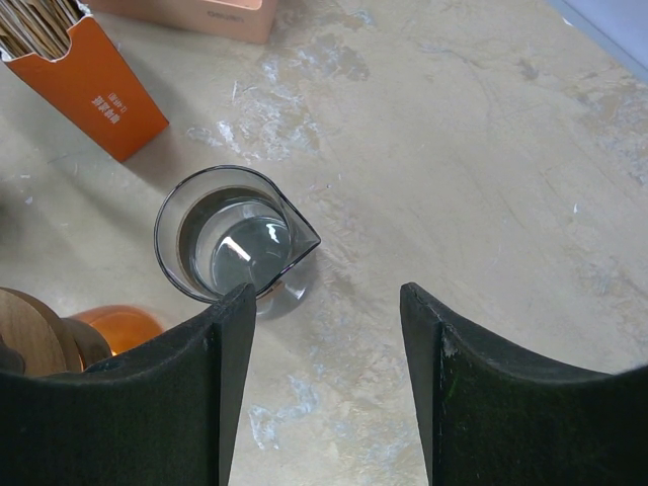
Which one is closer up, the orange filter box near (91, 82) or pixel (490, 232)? orange filter box near (91, 82)
